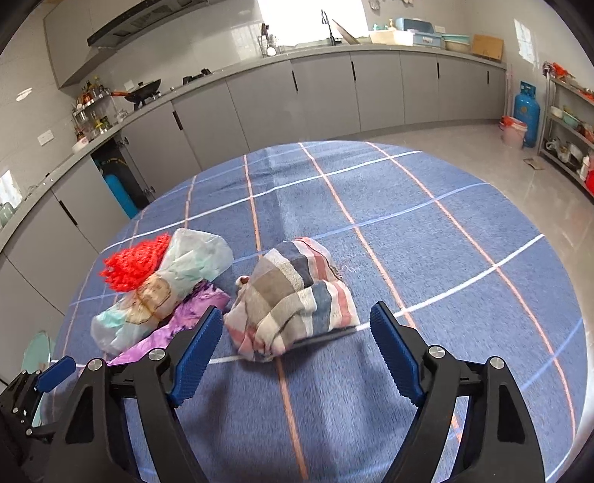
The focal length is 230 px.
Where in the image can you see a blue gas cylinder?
[527,110]

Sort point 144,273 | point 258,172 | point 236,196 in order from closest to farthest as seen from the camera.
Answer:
point 144,273
point 236,196
point 258,172

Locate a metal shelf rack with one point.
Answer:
(574, 141)

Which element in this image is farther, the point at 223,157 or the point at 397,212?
the point at 223,157

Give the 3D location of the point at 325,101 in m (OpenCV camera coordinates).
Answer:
(0.203, -0.977, 1.427)

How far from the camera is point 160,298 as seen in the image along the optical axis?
0.518 ft

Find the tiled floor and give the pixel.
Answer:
[486,148]

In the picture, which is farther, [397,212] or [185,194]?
[185,194]

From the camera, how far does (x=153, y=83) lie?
119.3 centimetres

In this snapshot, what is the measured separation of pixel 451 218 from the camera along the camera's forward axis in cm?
18.4

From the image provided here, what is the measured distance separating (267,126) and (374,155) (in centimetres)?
140.3

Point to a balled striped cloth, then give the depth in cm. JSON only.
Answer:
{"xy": [296, 293], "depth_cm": 11.8}

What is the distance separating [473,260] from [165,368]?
0.208 m

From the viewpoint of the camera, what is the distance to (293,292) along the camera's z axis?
0.392 feet

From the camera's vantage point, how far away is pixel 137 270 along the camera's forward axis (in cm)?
14.5

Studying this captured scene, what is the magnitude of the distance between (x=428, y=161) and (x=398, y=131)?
178.2 centimetres

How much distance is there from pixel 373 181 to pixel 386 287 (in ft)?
0.446

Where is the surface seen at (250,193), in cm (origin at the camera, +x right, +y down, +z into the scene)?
(-5.7, -6.0, 28.2)

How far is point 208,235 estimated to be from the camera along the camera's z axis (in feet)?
0.509

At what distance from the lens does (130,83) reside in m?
1.292

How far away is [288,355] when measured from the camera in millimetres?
140
